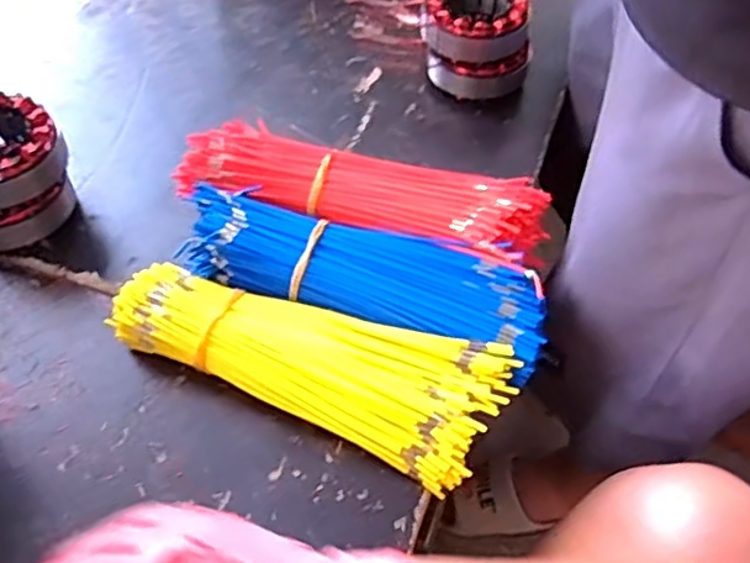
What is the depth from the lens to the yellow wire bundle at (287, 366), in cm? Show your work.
Edge pixels: (148, 266), (486, 431)
Physical size across the line of sight ≈ 23.7 cm
Apparent size = √((486 − 148)² + (431 − 266)²) = 376 px
Focal length ≈ 710 px
Depth = focal length × physical size / apparent size = 710 × 23.7 / 376 = 44.8 cm
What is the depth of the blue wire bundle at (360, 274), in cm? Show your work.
Edge pixels: (196, 213), (544, 337)
Physical size across the line of sight ≈ 25.0 cm
Apparent size = √((544 − 196)² + (337 − 213)²) = 369 px
Depth = focal length × physical size / apparent size = 710 × 25.0 / 369 = 48.1 cm
